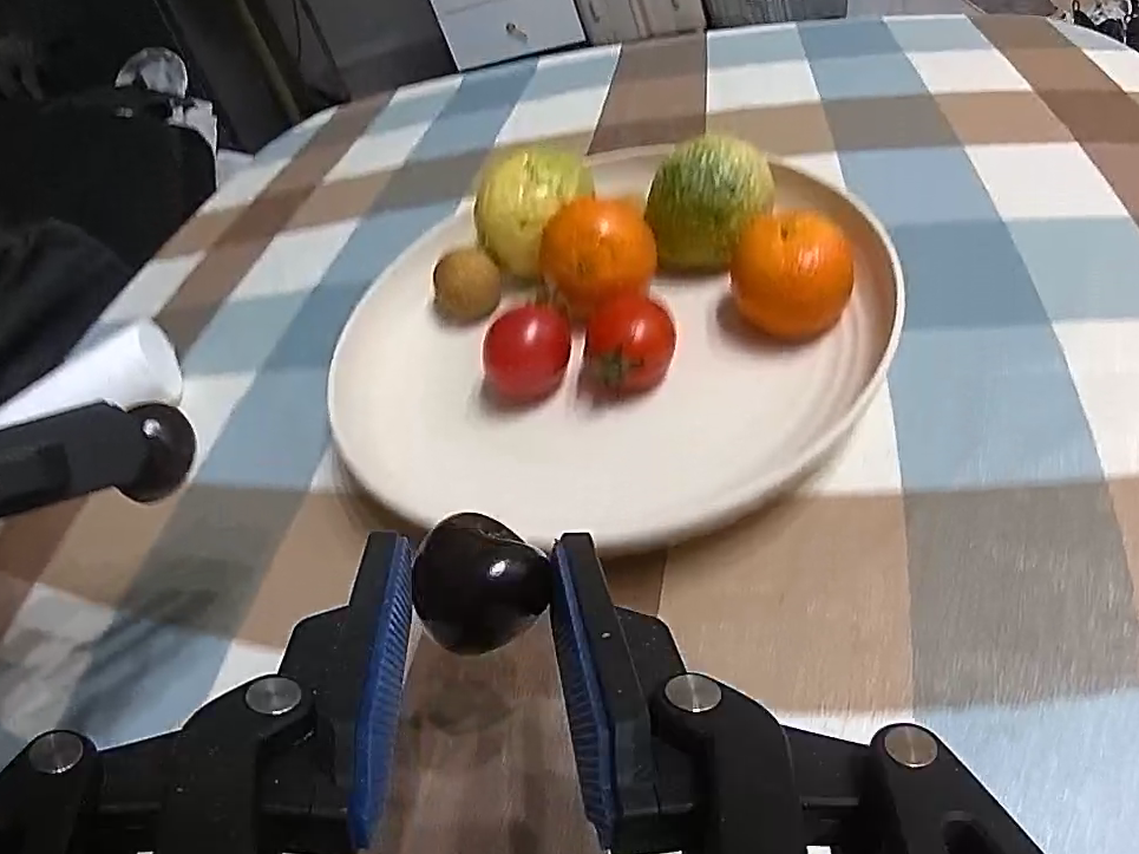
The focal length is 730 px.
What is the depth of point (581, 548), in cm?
11.3
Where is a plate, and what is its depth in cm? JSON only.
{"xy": [747, 415], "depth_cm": 20.6}
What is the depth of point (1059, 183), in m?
0.23
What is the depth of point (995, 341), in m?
0.19
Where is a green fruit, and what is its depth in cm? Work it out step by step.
Location: (524, 186)
Edge pixels: (489, 253), (557, 152)
Span in pixels = sqrt((557 - 489)^2 + (253 - 152)^2) = 122 px
Real span: about 4.8 cm
Distance = focal length * real span / span in pixels = 730 * 4.8 / 122 = 28.7 cm
